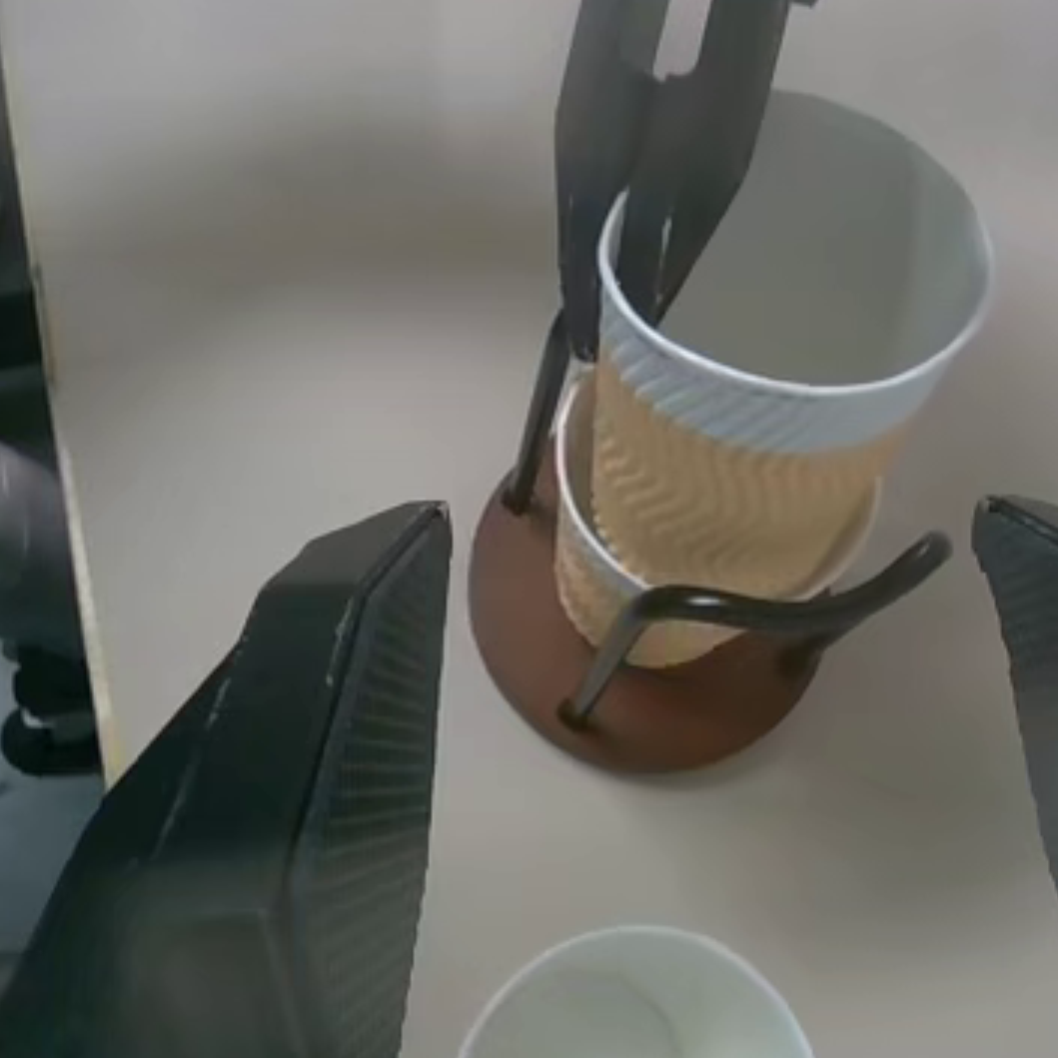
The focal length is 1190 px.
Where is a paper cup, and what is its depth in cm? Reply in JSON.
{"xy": [753, 415], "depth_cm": 19.8}
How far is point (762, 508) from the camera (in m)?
0.226
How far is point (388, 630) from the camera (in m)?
0.079
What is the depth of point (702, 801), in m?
0.320
